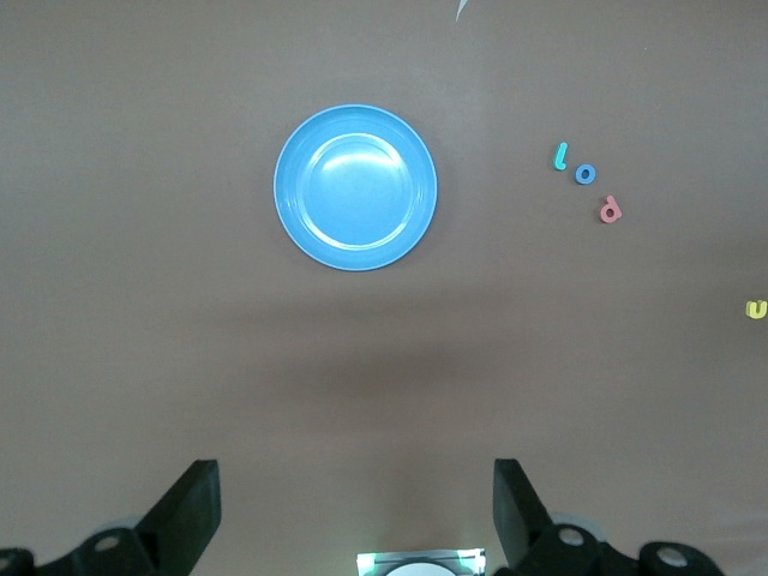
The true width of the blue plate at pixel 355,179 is 19.7 cm.
